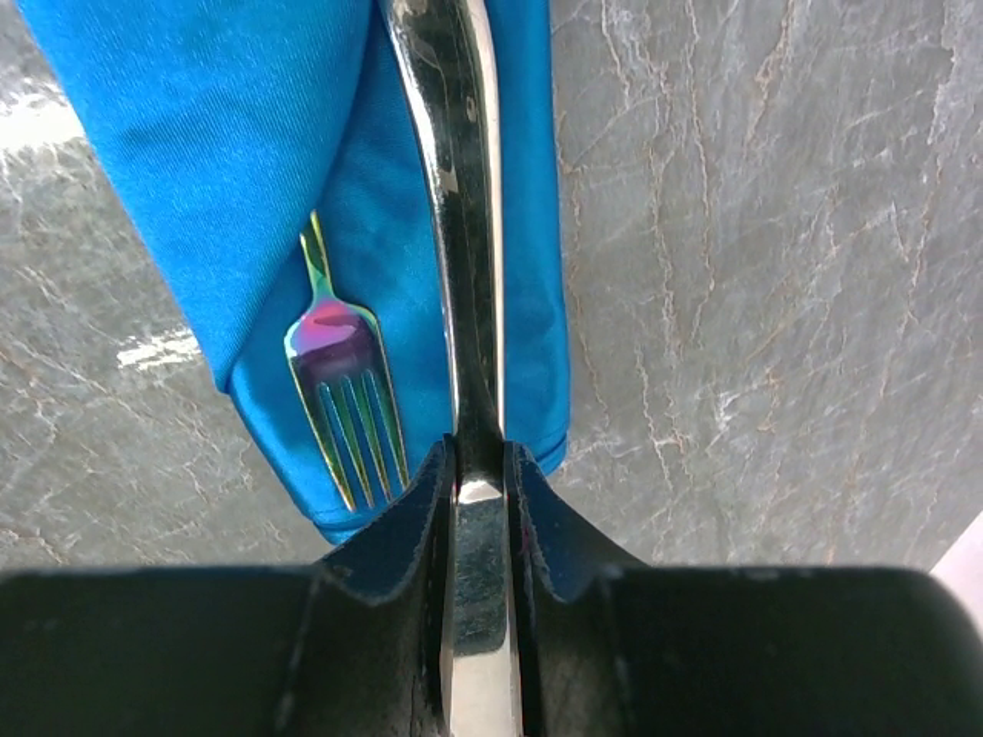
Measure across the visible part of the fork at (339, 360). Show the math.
Real span ≈ 2.4 cm
Opposite edges: (294, 375), (383, 346)
Span in pixels = √((383 − 294)² + (375 − 346)²) = 94 px
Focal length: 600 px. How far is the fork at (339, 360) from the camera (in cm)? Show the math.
Depth = focal length × real span / span in pixels = 600 × 2.4 / 94 = 15.3 cm
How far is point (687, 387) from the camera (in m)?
0.233
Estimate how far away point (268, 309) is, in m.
0.136
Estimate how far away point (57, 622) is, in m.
0.033
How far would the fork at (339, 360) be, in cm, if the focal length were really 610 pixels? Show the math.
Depth = focal length × real span / span in pixels = 610 × 2.4 / 94 = 15.6 cm
